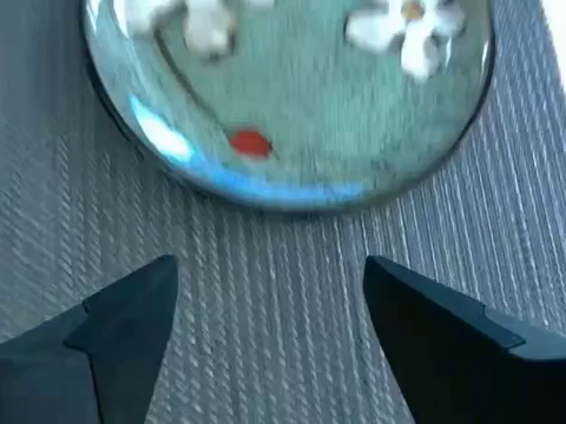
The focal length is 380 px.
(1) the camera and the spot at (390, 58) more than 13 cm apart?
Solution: Yes
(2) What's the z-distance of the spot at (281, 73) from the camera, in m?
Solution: 0.212 m or so.
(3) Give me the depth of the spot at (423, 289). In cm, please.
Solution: Its depth is about 8.5 cm.
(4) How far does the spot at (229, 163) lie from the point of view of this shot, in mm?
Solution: Its depth is about 197 mm.
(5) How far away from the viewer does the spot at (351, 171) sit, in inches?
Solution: About 8.2 in.
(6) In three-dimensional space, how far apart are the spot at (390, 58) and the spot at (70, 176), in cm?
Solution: That's roughly 18.8 cm.
